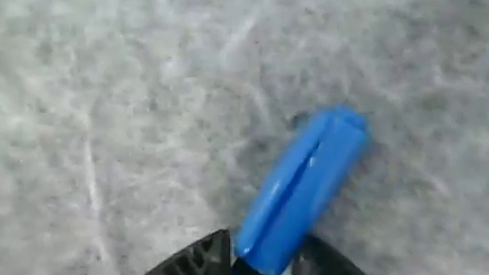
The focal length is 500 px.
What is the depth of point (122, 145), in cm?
12.2
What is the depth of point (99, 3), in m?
0.117
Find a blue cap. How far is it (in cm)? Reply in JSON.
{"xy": [308, 172], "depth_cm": 11.3}
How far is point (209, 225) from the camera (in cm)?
12.3
